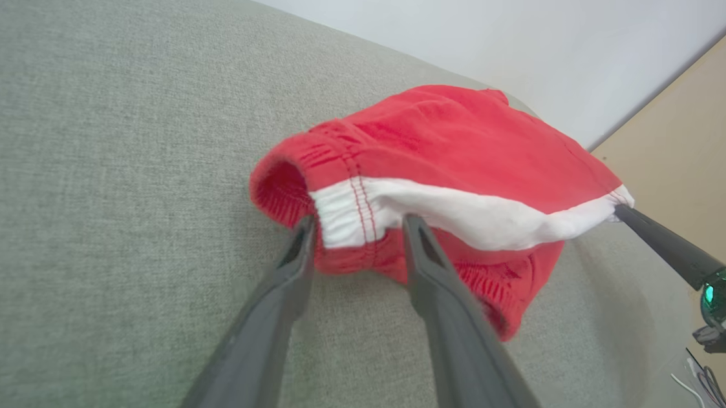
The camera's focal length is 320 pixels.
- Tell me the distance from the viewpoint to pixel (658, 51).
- 92.6 cm.
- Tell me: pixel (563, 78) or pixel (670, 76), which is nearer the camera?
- Pixel (563, 78).
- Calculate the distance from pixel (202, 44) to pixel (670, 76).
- 144.6 cm.
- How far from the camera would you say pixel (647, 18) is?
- 81.3 cm.
